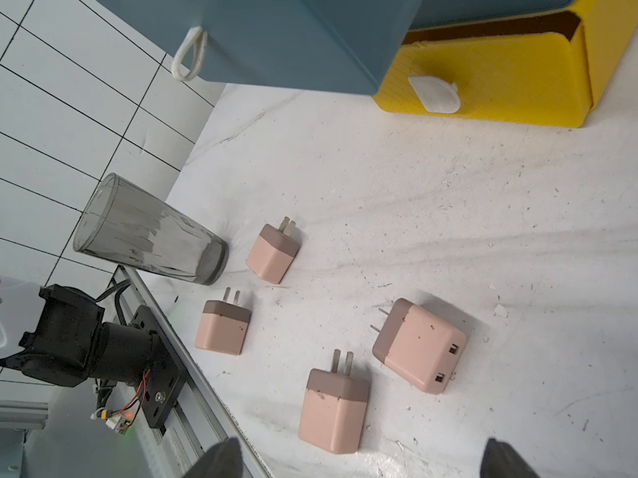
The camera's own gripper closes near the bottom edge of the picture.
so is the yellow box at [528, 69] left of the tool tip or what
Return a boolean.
False

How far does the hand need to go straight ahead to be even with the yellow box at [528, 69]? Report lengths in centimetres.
Roughly 16.0 centimetres ahead of the tips.

